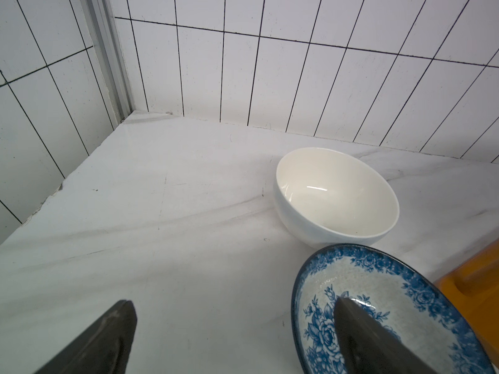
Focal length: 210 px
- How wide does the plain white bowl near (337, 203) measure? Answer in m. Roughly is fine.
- I'd say 0.12 m.
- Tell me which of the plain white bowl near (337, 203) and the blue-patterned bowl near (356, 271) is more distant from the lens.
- I'd go with the plain white bowl.
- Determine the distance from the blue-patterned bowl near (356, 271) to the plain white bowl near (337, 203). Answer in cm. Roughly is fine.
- Best guess: 9 cm.
